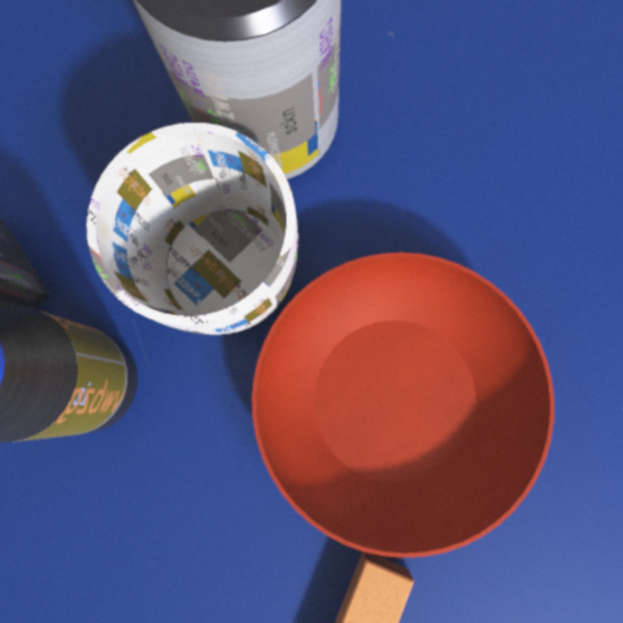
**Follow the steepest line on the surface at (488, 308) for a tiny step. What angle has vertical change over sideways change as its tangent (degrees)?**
59

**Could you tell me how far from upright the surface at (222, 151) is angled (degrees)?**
1

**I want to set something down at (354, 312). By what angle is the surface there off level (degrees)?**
37

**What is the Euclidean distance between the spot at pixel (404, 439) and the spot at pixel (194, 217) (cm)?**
14

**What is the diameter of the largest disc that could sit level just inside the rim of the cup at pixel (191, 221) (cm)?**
7

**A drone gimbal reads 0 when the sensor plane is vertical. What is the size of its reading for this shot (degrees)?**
81

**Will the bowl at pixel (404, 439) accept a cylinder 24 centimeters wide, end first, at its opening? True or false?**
false

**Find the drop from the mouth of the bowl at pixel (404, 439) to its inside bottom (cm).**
3

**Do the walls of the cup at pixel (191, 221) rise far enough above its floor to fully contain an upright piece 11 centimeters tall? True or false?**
false

